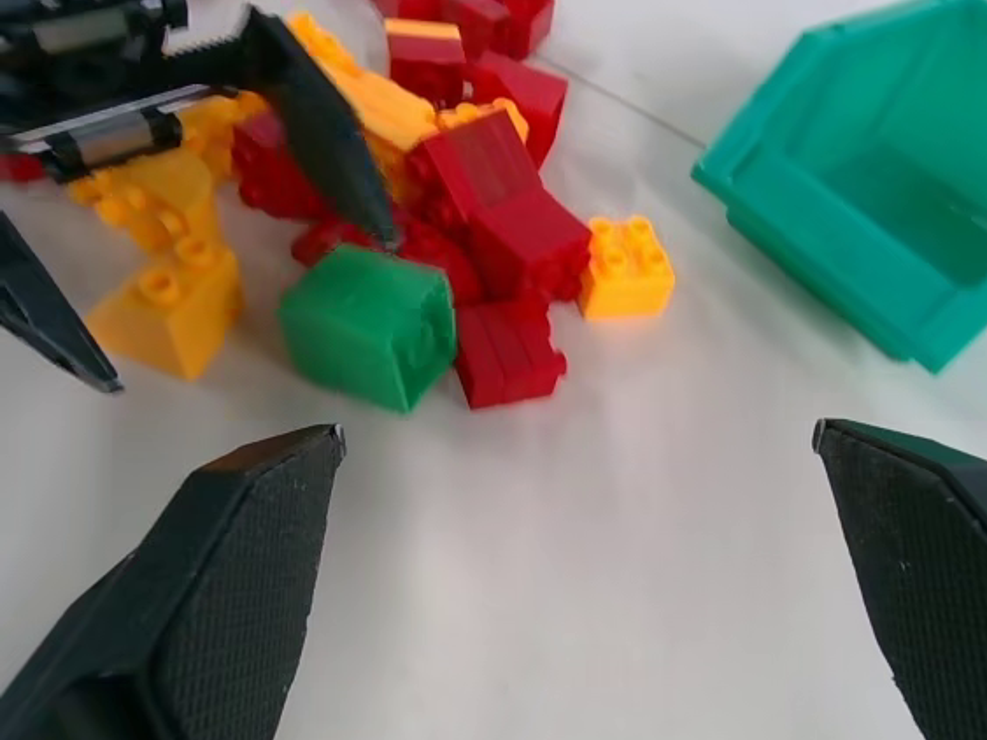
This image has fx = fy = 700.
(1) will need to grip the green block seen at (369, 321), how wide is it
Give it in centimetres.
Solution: 5.1 cm
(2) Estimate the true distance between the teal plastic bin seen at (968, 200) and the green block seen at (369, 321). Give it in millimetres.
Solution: 300 mm
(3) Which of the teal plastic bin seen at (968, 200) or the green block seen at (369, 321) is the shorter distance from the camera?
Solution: the green block
